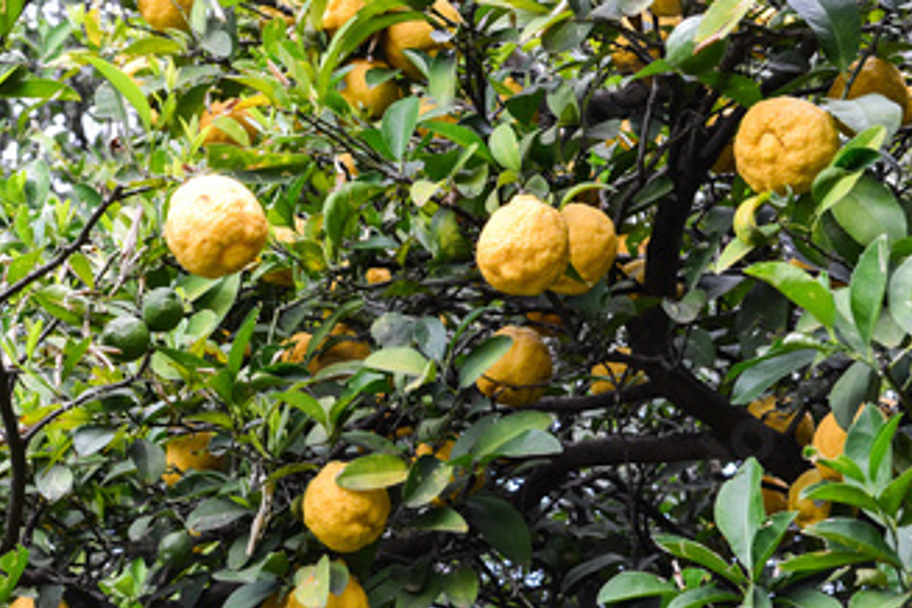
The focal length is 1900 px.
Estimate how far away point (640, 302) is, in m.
1.64
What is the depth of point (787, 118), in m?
1.43
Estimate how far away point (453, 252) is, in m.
1.62
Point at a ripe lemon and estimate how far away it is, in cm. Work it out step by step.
Location: (785, 143)
Opposite edges: (737, 165), (832, 124)
Span in pixels = √((832 - 737)² + (165 - 124)²) = 103 px
Actual span ≈ 7.8 cm
Distance from the camera = focal length × actual span / span in pixels = 1900 × 7.8 / 103 = 143.9 cm
